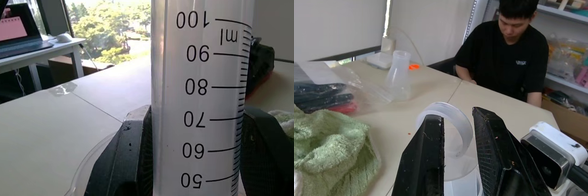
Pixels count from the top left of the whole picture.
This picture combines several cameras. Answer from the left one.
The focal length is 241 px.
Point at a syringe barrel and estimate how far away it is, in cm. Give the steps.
Pixel: (196, 110)
Opposite edges: (151, 103), (244, 103)
Size in the image = 244 - 151 = 93 px
Actual size: about 3.0 cm
Depth = focal length * actual size / size in the image = 241 * 3.0 / 93 = 7.8 cm
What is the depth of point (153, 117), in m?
0.081
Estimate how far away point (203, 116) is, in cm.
7.1
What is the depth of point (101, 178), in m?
0.062
